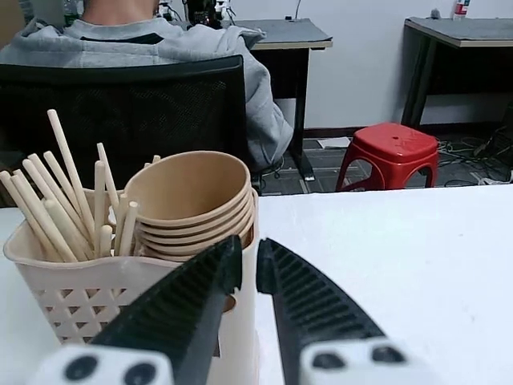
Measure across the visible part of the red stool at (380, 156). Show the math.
Physical span ≈ 33.5 cm
Opposite edges: (344, 157), (437, 155)
Span in the image = √((437 - 344)² + (157 - 155)²) = 93 px
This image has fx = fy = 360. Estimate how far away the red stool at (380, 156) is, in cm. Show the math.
Distance = focal length × physical span / span in the image = 360 × 33.5 / 93 = 129.7 cm
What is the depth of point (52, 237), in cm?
22.4
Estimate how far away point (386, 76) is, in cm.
205.6
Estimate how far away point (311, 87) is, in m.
2.06
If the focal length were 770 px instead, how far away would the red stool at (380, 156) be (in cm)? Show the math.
Distance = focal length × physical span / span in the image = 770 × 33.5 / 93 = 277.4 cm
